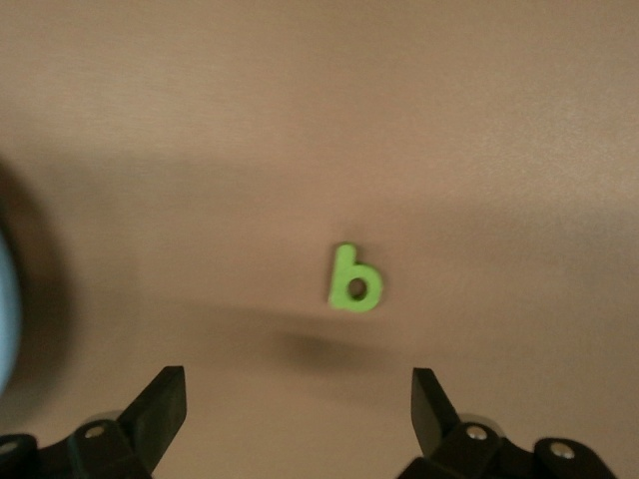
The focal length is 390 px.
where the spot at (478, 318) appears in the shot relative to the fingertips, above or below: above
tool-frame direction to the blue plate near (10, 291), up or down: up
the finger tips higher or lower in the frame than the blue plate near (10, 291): lower
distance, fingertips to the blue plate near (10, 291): 145 millimetres
